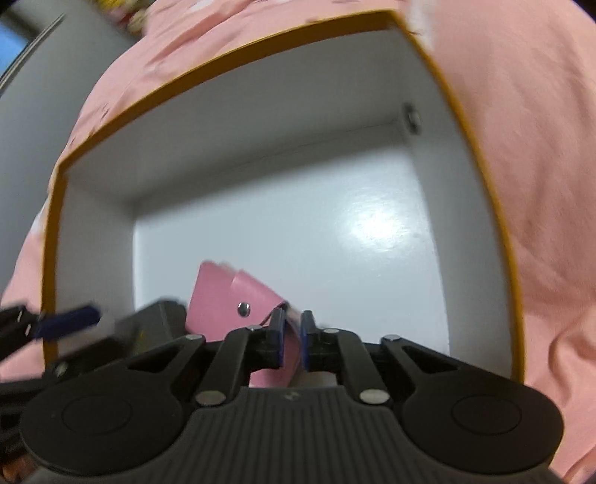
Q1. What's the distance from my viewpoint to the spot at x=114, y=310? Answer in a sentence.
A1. The depth is 23.0 cm.

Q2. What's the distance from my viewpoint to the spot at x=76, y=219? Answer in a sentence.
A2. The depth is 20.1 cm.

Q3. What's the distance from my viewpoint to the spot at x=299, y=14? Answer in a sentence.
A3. The depth is 21.1 cm.

